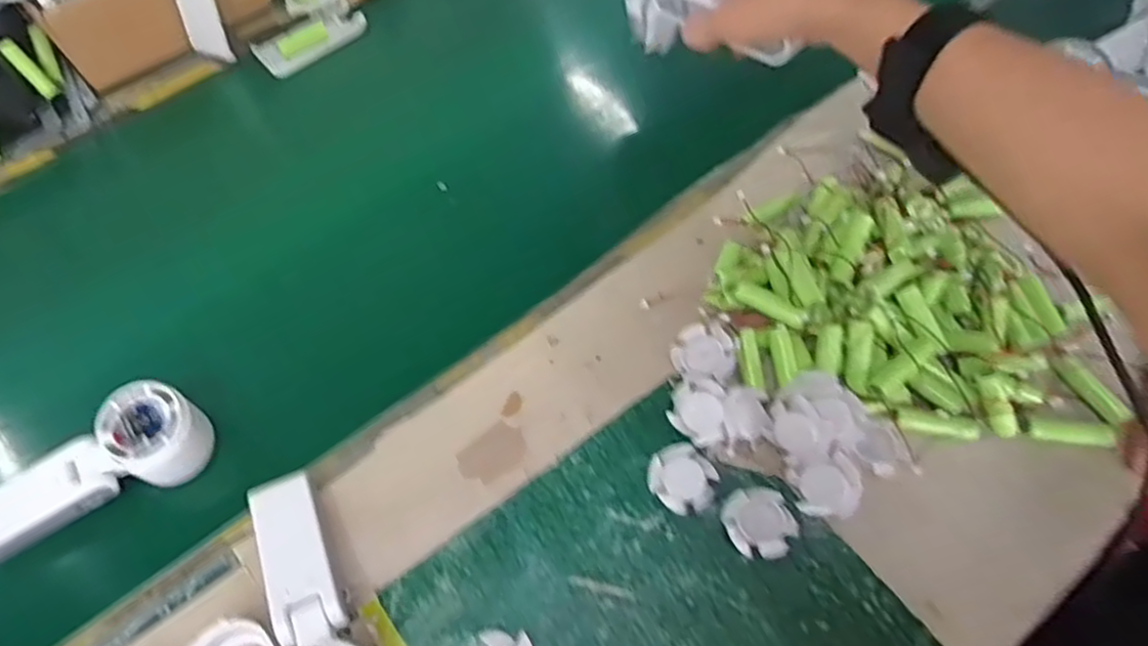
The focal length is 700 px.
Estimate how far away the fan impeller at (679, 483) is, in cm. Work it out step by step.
Endpoints: (654, 453), (708, 507)
Real span: about 4.8 cm
Apparent span = sqrt((708 - 654)^2 + (507 - 453)^2) = 76 px
Distance = focal length * real span / apparent span = 700 * 4.8 / 76 = 44.2 cm
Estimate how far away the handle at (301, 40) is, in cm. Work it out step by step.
Endpoints: (261, 63), (365, 15)
Real span: about 10.8 cm
Apparent span = sqrt((365 - 261)^2 + (63 - 15)^2) = 115 px
Distance = focal length * real span / apparent span = 700 * 10.8 / 115 = 65.7 cm
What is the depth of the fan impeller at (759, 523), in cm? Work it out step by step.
Endpoints: (721, 522), (798, 522)
Real span: about 4.7 cm
Apparent span = 798 - 721 = 77 px
Distance = focal length * real span / apparent span = 700 * 4.7 / 77 = 42.7 cm
